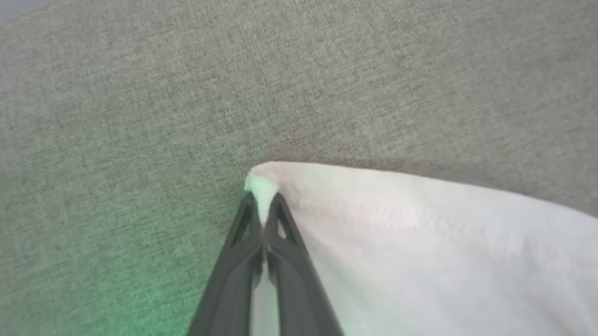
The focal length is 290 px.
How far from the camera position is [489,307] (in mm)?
100

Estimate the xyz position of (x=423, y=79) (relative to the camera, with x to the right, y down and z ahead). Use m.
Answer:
(0.045, -0.032, 0.109)

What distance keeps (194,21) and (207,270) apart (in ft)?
0.298

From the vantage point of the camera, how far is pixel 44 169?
9.1 cm

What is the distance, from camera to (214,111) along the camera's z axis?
10.1cm

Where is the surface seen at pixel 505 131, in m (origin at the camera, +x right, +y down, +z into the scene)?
(0.072, -0.013, 0.106)

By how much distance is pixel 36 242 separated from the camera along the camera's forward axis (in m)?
0.088

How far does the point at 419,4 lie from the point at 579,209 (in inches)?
3.67

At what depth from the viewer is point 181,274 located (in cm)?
9.3

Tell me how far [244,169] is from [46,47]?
0.287 ft

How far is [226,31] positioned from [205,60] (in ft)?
0.047

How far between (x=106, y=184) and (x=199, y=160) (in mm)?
33

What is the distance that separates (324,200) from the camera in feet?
0.325

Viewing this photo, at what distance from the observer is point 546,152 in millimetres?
105

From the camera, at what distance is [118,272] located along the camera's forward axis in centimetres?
9.1

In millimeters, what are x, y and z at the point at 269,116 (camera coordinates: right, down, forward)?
(-11, -18, 103)

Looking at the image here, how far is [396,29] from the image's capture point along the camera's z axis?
11.2 cm

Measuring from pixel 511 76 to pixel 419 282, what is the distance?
0.268 feet
